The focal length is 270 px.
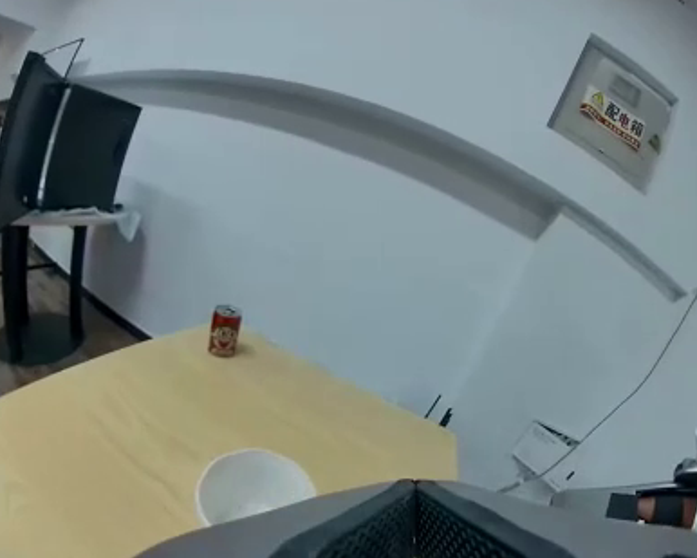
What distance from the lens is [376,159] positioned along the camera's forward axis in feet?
3.532

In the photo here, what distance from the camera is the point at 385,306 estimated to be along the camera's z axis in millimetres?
1074

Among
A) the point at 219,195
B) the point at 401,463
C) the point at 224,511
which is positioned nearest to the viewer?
the point at 224,511

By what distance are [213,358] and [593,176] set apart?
1214 millimetres

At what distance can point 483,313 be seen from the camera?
0.969 m

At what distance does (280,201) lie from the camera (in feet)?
3.879

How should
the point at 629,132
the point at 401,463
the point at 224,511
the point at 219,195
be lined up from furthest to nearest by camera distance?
the point at 219,195, the point at 629,132, the point at 401,463, the point at 224,511

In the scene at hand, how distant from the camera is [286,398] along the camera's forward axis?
44.2 cm

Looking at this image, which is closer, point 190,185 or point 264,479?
point 264,479

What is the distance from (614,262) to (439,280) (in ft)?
2.265

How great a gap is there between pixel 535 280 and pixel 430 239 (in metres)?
0.420

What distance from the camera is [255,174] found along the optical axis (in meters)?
1.215

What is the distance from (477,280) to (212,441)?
38.30 inches

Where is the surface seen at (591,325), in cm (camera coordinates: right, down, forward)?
(89.8, 13.3, 75.7)

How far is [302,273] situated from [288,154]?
50.9 centimetres

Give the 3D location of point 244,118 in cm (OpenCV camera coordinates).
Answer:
(-49.1, -74.5, 123.1)

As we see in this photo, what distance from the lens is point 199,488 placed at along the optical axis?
16.7 cm

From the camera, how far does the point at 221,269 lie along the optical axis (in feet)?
4.172

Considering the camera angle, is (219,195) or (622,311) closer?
(622,311)

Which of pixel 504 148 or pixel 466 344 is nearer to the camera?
pixel 504 148

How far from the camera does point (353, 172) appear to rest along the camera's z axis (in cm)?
110.0

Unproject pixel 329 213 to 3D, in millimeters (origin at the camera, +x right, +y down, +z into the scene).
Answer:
(-78, -260, 1127)

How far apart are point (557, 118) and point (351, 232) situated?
2.909 feet
